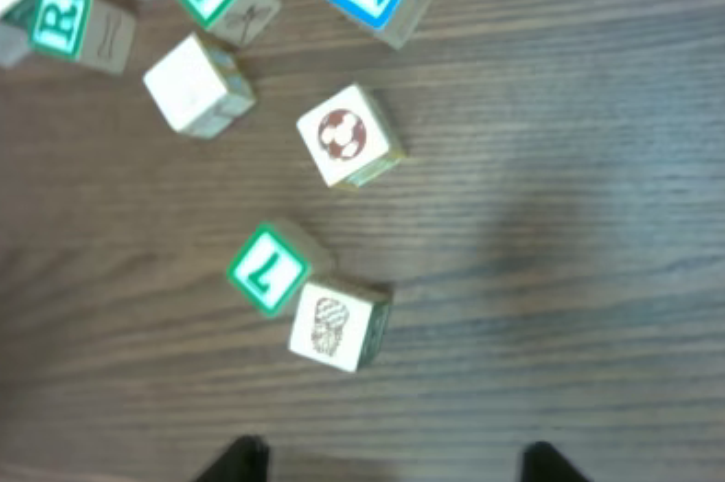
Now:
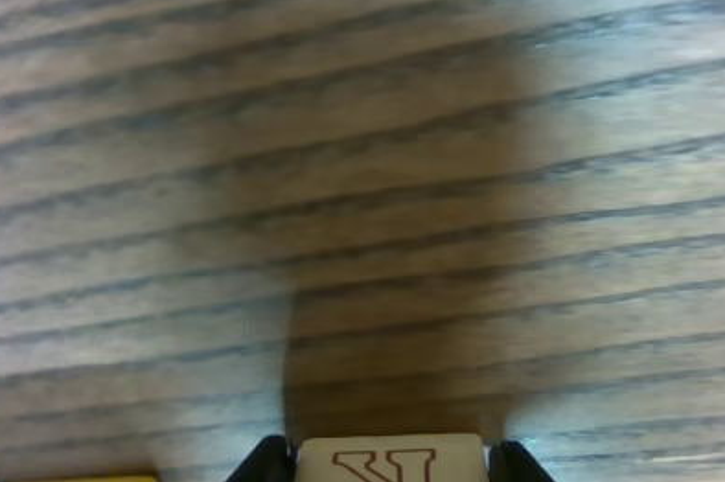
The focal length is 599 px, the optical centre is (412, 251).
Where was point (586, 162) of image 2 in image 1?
[558, 410]
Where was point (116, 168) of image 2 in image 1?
[399, 391]
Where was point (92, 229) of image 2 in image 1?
[386, 409]
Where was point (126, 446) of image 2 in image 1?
out of view
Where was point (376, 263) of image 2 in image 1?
[482, 436]
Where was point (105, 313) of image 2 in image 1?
[384, 440]
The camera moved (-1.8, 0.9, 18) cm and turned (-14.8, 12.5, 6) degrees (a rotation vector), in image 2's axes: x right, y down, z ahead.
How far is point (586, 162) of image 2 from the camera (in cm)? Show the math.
Same point in image 1: (558, 410)
Lens distortion: small
With the camera's turn undone = (558, 410) rotated by (14.8, -12.5, -6) degrees = (429, 241)
Disparity in x = 429 - 586 = -157 px
Pixels from centre = 429 - 412 = 17 px
Depth = (focal length · move right - pixels from centre · move ahead) / disparity = (599 · (-1.8) - 17 · 18) / (-157) = (-1078.2 - 306) / (-157) = -1384.2 / (-157) = 8.8 cm
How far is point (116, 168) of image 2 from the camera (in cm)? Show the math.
Same point in image 1: (399, 391)
Lens distortion: small
With the camera's turn undone = (399, 391) rotated by (14.8, -12.5, -6) degrees = (274, 243)
Disparity in x = 274 - 116 = 158 px
Pixels from centre = 274 - 412 = -138 px
Depth = (focal length · move right - pixels from centre · move ahead) / disparity = (599 · (-1.8) - (-138) · 18) / 158 = (-1078.2 - (-2484)) / 158 = 1405.8 / 158 = 8.9 cm
